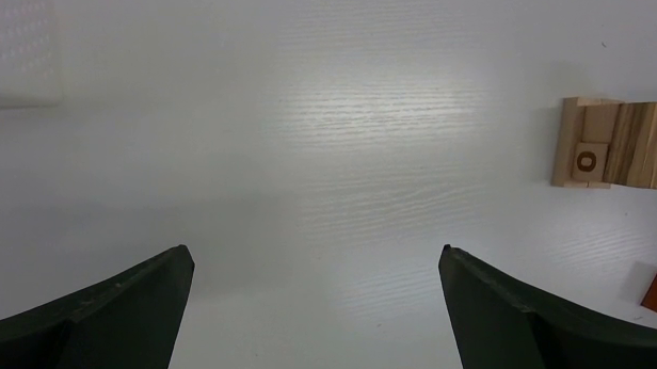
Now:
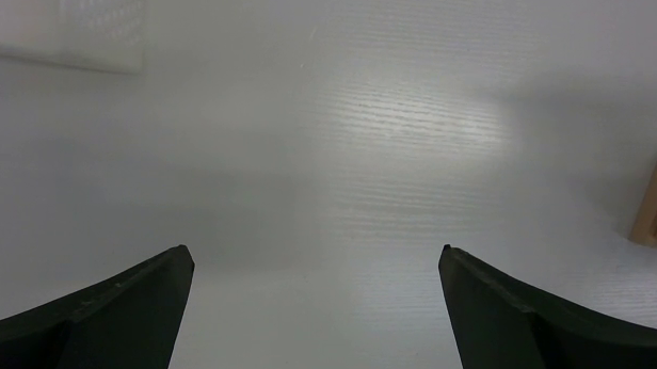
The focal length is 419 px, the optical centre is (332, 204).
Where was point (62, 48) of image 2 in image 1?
out of view
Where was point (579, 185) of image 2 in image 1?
[498, 142]
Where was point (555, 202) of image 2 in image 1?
[479, 161]
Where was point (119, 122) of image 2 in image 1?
[50, 153]
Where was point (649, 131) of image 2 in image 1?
[550, 84]
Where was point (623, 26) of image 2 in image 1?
out of view
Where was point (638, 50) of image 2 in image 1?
[525, 12]
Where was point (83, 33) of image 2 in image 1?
out of view
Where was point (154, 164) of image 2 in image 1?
[91, 189]
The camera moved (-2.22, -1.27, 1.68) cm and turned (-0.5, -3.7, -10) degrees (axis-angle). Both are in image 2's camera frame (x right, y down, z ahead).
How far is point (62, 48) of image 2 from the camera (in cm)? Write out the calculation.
Same point in image 1: out of view, so can't triangulate
Estimated depth ≈ 16.9 cm
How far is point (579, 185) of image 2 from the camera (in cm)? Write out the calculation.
Same point in image 1: (498, 142)
Lens distortion: small
Without the rotation = (498, 142) rotated by (0.5, 3.7, 10) degrees = (539, 170)
Disparity in x = 539 - 579 = -40 px
Pixels from centre = 539 - 332 = 207 px
Depth = (focal length * move right - pixels from centre * move ahead) / disparity = (419 * (-2.22) - 207 * 1.68) / (-40) = (-930.18 - 347.76) / (-40) = -1277.94 / (-40) = 31.9 cm
